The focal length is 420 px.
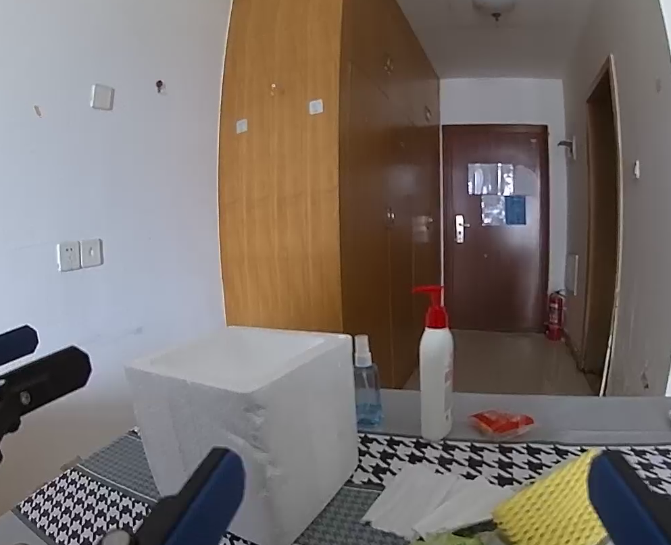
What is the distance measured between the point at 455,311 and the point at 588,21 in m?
2.914

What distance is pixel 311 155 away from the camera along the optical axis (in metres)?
1.626

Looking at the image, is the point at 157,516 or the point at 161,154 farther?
the point at 161,154

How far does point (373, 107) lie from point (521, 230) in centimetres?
232.5

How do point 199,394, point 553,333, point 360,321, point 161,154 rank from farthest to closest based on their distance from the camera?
1. point 553,333
2. point 360,321
3. point 161,154
4. point 199,394

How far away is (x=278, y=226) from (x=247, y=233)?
6.31 inches

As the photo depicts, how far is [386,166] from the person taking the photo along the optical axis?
7.167 ft

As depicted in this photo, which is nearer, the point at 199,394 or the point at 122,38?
the point at 199,394

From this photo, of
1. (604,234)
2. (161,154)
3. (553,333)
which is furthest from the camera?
(553,333)

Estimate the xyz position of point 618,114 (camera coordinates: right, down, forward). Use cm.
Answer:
(140.7, -90.1, 168.5)

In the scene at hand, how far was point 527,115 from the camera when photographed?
349.1 cm

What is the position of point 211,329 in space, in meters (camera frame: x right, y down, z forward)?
(-0.553, 0.237, 1.771)

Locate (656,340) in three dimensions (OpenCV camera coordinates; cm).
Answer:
(121.7, 22.4, 122.2)

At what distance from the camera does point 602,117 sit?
2.257 metres

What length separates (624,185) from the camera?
167.9 cm

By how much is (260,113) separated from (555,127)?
3.002 m

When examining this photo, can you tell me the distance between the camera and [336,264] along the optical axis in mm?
1634

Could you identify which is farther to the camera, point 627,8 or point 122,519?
point 627,8

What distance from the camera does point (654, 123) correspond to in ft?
4.019

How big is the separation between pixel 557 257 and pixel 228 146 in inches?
122.66

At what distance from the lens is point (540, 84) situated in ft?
11.172

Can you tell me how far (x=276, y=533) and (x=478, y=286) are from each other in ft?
12.488

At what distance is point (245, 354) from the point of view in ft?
1.606
